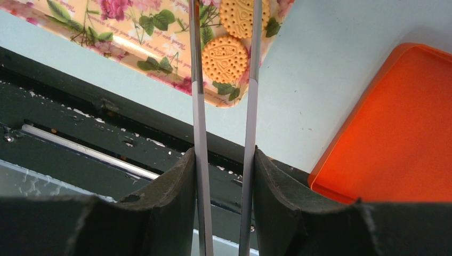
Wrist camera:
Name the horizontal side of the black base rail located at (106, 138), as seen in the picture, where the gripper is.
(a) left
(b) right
b

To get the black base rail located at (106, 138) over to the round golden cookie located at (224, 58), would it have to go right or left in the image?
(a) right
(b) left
a

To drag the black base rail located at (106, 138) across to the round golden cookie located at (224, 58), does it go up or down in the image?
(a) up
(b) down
a

